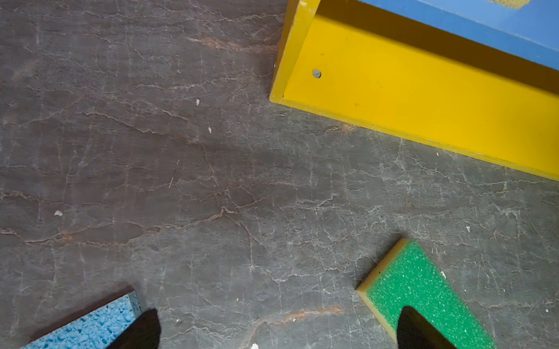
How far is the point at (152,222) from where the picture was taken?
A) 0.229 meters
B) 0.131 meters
A) 0.229 meters
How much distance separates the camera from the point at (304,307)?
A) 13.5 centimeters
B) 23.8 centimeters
B) 23.8 centimeters
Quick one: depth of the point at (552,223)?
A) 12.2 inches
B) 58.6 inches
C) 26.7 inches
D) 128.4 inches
A) 12.2 inches
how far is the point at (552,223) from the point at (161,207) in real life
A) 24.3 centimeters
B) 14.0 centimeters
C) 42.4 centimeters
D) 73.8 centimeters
C) 42.4 centimeters
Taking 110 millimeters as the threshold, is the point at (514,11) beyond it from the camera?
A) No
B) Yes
B) Yes
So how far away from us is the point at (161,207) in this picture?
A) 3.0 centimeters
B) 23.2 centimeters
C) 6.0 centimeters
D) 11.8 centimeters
B) 23.2 centimeters
